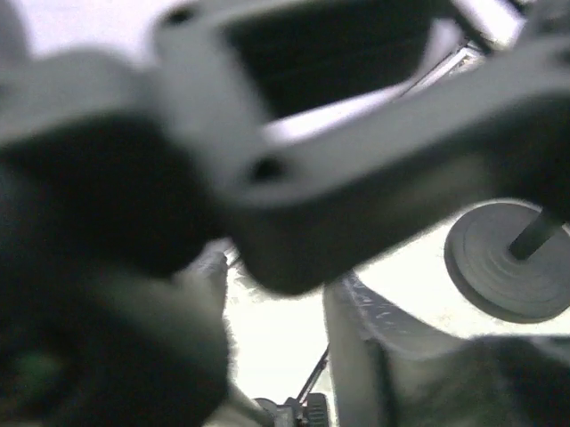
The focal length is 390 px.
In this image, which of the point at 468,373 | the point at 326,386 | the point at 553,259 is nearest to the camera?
the point at 468,373

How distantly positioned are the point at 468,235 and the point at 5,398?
1.154ft

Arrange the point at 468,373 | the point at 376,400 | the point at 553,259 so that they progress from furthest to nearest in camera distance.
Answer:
the point at 553,259 → the point at 376,400 → the point at 468,373

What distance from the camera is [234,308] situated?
1.091 ft

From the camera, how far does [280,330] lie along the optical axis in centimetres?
31.9

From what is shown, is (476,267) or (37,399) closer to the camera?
(37,399)

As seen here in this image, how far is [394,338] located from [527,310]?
0.29 meters

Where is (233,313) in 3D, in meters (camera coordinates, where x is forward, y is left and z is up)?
(0.330, 0.044, -0.086)

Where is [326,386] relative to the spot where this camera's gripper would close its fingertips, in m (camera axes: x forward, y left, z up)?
(0.145, -0.036, -0.115)

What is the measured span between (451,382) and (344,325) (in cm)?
5.2

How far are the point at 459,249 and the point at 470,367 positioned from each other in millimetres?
324

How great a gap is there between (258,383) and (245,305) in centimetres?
6.5

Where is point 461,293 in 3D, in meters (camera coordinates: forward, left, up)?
(0.323, -0.150, -0.068)

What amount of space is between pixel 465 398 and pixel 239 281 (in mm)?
316

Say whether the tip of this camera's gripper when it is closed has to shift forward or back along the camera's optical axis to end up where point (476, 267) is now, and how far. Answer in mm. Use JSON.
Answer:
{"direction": "forward", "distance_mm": 171}

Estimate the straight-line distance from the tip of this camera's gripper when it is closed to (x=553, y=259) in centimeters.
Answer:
28.6

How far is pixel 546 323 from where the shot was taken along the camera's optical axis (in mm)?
306

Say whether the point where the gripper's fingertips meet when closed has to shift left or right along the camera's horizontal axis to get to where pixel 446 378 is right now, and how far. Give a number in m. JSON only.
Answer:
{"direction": "right", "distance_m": 0.022}

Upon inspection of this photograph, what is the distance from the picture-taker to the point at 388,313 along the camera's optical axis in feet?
0.29

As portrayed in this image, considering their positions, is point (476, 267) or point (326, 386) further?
point (476, 267)

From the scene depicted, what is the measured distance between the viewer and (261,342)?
12.42 inches

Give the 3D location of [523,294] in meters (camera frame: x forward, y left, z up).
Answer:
(0.304, -0.192, -0.065)

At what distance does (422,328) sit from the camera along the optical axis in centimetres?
8.0

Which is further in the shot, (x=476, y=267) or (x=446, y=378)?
(x=476, y=267)

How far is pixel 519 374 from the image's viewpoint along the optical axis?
0.03 metres

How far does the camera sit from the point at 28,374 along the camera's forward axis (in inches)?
1.62

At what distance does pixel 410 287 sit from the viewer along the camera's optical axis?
1.083 ft
